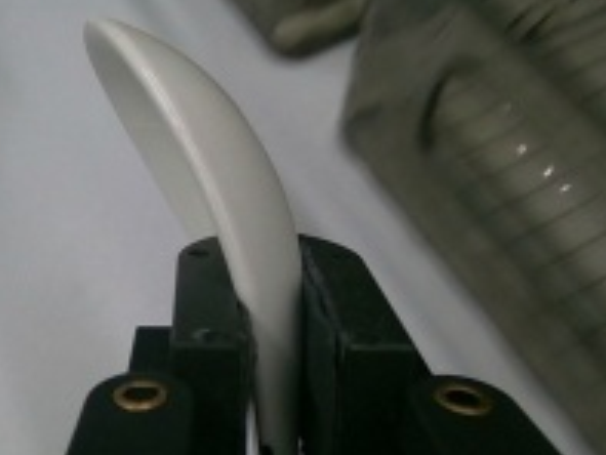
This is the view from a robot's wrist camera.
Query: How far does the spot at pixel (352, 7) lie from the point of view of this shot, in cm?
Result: 22.2 cm
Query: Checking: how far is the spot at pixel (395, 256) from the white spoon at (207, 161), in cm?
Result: 10.6 cm
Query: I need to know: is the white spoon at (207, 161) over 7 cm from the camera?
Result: yep
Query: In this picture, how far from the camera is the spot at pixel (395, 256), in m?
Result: 0.192 m
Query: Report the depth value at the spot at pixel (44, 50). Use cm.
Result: 22.1 cm
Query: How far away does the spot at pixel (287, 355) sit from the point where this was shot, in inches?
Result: 3.4 in
